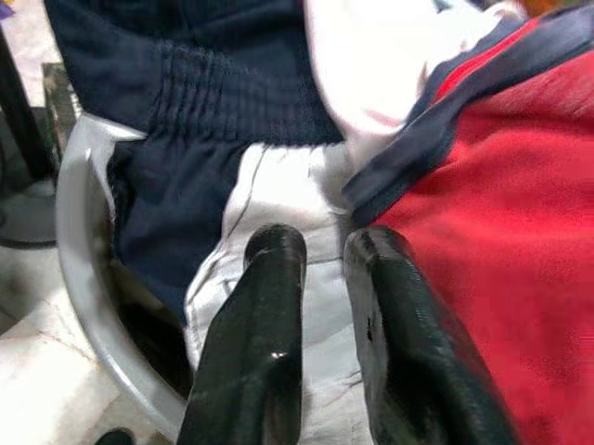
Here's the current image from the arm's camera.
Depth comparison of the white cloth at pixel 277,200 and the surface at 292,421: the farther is the white cloth at pixel 277,200.
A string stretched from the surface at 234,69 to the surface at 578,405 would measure 15.1 cm.
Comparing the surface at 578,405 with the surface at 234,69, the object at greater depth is the surface at 234,69.
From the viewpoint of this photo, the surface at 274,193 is 15.7 cm away.
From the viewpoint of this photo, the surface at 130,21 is 13.9 cm away.
